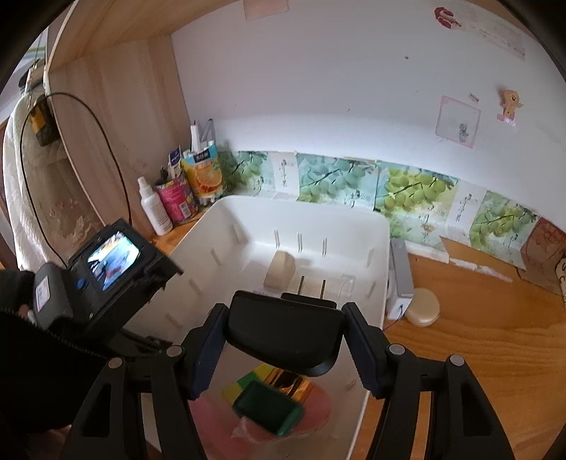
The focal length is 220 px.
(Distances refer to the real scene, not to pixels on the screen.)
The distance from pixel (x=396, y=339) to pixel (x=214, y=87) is 54.2cm.
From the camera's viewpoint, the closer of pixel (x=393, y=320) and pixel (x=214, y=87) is pixel (x=393, y=320).
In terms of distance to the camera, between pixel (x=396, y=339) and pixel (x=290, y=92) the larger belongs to pixel (x=290, y=92).
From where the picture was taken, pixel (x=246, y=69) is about 30.0cm away.
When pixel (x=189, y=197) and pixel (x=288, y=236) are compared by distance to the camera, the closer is pixel (x=288, y=236).
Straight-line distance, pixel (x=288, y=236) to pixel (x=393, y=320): 19.2cm.
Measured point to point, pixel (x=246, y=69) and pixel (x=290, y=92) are 10.2cm apart.
